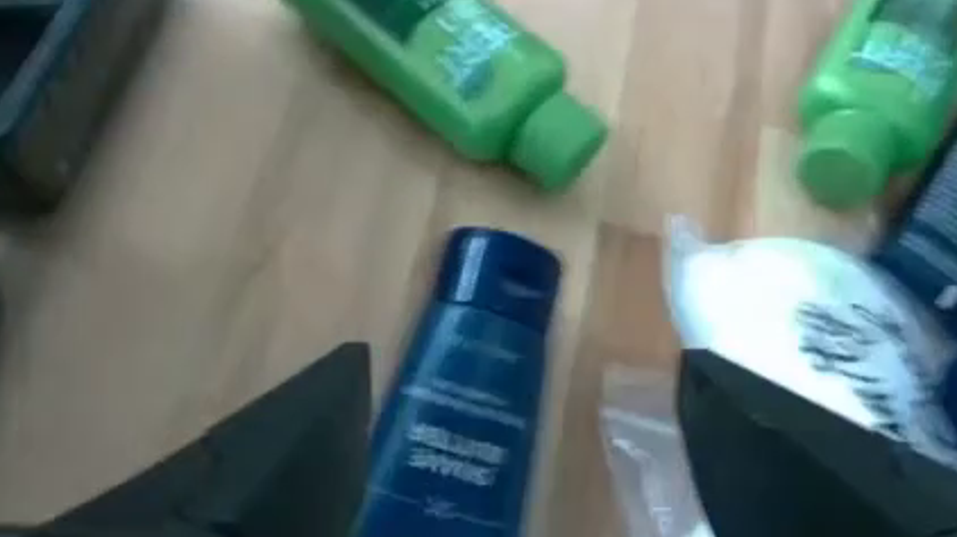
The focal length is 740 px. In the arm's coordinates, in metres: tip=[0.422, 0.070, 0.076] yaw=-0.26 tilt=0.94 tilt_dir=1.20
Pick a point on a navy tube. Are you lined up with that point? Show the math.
Navy tube: pixel (454, 445)
Spot straight below the gripper: (478, 479)
Error right in the image: about -0.005 m
Error up in the image: about 0.006 m
Image right, in the arm's axes = (cos(yaw), sin(yaw)) = (cos(-0.26), sin(-0.26)) = (0.966, -0.257)
Image up, in the arm's axes = (-sin(yaw), cos(yaw)) = (0.257, 0.966)
Move = error right * image right + error up * image up = -0.005 * (0.966, -0.257) + 0.006 * (0.257, 0.966) = (-0.003, 0.007) m
Target = tip + move = (0.422, 0.070) + (-0.003, 0.007) = (0.419, 0.077) m
Length of the move = sqrt((-0.003)^2 + 0.007^2) = 0.008 m
Lined up (within 0.02 m)? 0.008 < 0.02, so yes
